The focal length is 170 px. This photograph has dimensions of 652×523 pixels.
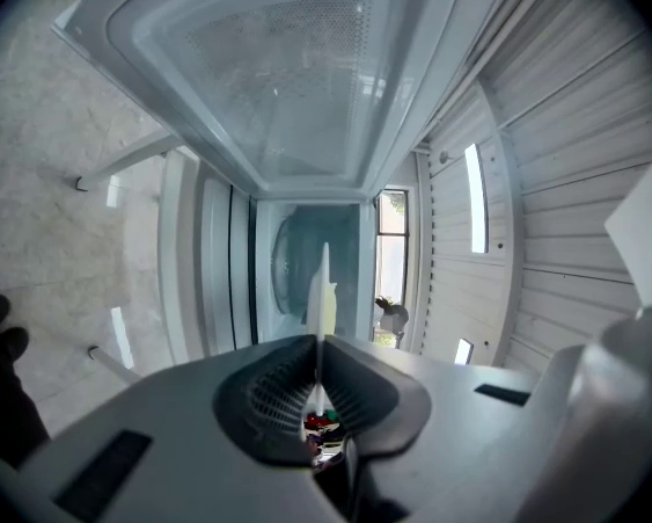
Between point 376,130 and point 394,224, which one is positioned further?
point 394,224

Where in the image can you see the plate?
[323, 290]

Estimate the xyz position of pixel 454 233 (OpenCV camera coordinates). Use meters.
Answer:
(1.978, -0.402, 2.343)

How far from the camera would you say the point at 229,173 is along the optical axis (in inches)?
8.02

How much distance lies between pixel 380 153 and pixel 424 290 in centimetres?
350.3

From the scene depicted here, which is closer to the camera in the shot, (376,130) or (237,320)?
(376,130)

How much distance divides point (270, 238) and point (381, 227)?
3292mm

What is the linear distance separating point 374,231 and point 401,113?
0.696ft

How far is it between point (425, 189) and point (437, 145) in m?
0.837

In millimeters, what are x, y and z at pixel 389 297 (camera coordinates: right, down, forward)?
(1305, 742, 3469)

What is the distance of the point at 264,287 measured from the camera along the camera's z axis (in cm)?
32.9

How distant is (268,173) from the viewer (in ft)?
0.779

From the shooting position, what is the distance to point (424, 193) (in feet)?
9.533

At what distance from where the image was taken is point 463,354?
156.4 centimetres

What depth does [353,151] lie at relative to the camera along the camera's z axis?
17.2cm

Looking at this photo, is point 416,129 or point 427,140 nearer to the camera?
point 416,129

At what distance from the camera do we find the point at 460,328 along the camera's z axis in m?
2.140

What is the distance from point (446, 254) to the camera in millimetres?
2578
